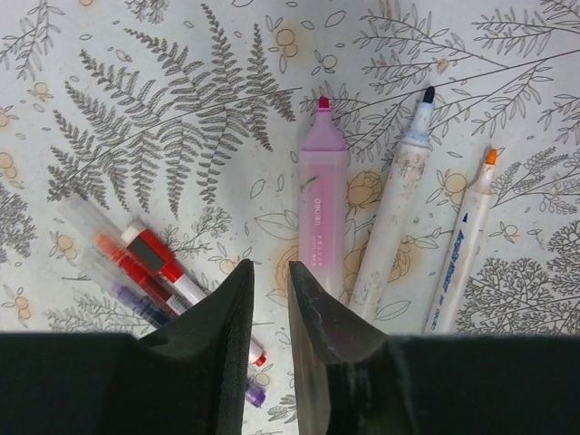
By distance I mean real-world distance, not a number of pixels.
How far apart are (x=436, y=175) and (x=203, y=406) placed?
16.5cm

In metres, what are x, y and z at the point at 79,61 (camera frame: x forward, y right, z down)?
(0.205, -0.113, -0.084)

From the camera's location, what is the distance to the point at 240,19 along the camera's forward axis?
189 mm

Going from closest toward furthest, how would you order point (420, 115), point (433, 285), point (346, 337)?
point (346, 337)
point (420, 115)
point (433, 285)

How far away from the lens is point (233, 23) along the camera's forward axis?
0.190 m

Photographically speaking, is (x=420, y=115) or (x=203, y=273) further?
(x=203, y=273)

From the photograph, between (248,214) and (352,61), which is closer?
(352,61)

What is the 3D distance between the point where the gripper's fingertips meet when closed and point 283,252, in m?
0.069

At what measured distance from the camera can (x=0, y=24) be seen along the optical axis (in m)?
0.206

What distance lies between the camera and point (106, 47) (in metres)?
0.201

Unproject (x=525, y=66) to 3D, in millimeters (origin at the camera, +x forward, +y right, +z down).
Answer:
(179, 105, -67)

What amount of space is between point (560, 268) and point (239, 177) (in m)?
0.169

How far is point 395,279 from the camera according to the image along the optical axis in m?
0.213

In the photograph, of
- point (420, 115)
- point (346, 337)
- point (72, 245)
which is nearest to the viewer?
point (346, 337)

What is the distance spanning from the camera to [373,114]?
19.3cm

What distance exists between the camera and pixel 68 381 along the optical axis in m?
0.031

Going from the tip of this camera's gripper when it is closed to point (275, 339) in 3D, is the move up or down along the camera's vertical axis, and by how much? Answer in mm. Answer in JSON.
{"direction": "down", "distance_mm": 53}

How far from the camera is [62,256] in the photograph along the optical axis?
23.8cm

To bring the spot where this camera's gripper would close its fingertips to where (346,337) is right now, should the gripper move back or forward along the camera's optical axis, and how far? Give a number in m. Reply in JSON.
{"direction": "back", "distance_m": 0.071}

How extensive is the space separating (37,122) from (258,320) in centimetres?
17.2

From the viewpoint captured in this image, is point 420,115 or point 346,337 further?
point 420,115

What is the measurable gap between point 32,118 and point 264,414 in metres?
0.228

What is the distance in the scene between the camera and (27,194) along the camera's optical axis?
230 mm

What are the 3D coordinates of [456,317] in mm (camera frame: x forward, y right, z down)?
(208, 87, 53)

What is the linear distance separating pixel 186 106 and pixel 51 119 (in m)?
0.082

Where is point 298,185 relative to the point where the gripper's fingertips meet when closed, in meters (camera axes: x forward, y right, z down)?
(0.057, 0.012, -0.037)

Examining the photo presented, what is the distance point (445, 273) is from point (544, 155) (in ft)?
0.235
